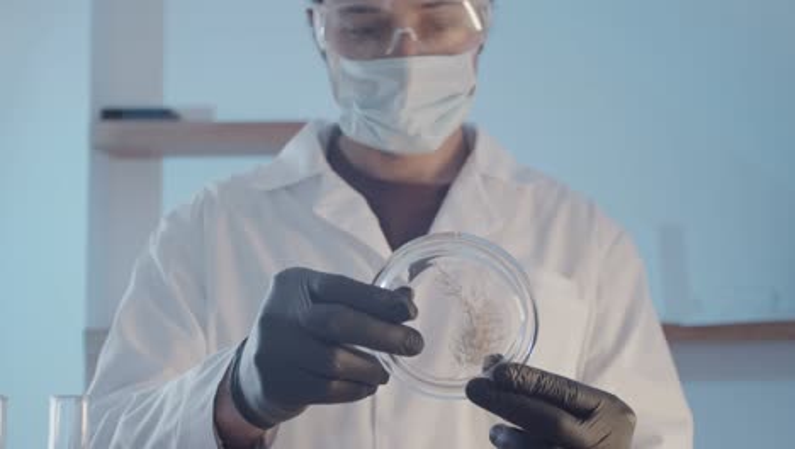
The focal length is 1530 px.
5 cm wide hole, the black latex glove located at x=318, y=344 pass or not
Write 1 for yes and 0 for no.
0
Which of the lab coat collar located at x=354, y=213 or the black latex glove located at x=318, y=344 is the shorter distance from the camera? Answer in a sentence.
In the comparison between the lab coat collar located at x=354, y=213 and the black latex glove located at x=318, y=344, the closer to the camera is the black latex glove.
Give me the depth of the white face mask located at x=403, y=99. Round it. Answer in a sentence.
The white face mask located at x=403, y=99 lies at roughly 54 in from the camera.
